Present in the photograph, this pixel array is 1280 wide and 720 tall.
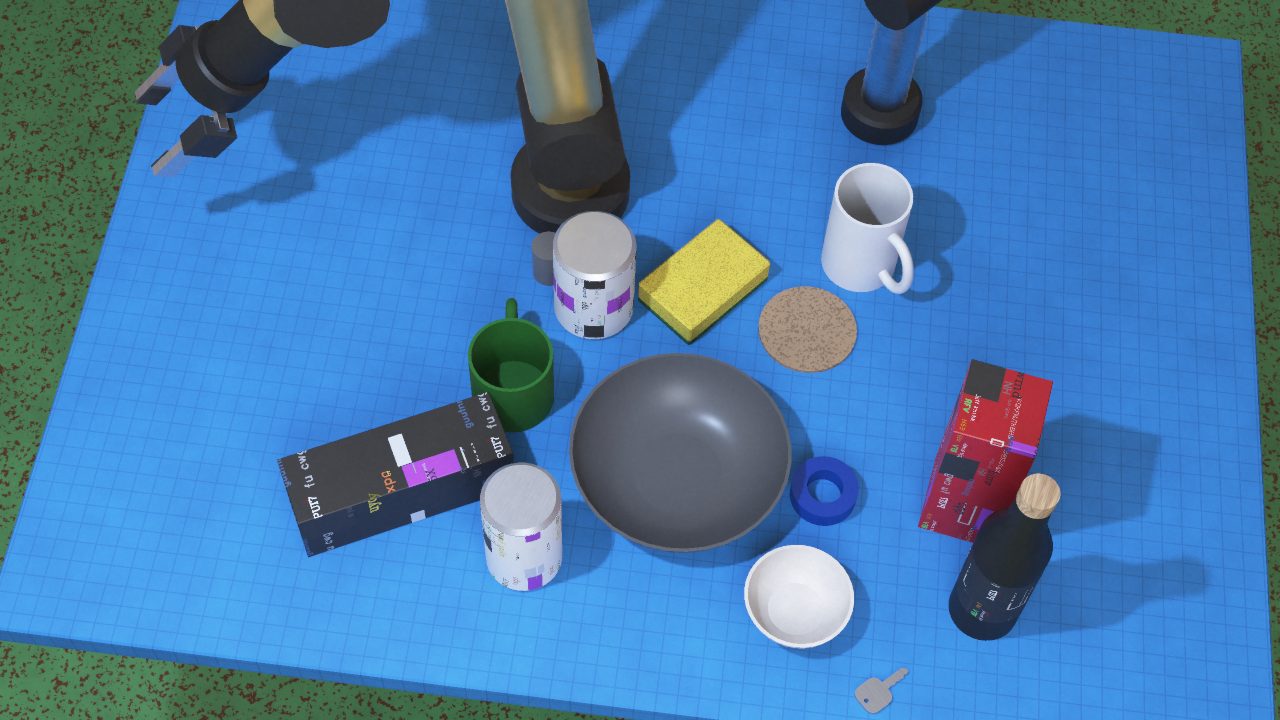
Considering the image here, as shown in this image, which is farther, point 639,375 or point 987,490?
point 639,375

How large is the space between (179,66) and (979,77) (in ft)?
2.657

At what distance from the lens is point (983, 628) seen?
158.1cm

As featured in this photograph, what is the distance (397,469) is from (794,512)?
0.350m

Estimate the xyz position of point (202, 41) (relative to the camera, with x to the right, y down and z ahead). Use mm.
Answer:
(-355, -259, 1527)

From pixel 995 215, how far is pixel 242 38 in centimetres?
74.6

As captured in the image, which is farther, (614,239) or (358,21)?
(614,239)

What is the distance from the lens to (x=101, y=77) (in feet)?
9.739

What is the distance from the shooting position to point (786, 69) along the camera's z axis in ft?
6.238

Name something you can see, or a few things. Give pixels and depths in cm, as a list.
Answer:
- mug (863, 245): 170.4 cm
- box (985, 449): 150.3 cm

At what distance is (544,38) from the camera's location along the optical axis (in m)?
1.559

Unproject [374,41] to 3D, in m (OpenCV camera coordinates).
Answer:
(-0.269, -0.323, 1.904)

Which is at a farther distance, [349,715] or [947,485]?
[349,715]

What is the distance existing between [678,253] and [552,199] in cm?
13.1

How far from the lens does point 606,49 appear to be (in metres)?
1.908

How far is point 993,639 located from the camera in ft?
5.255

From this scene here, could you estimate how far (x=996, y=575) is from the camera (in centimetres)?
149.2

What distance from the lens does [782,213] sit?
181.4 cm
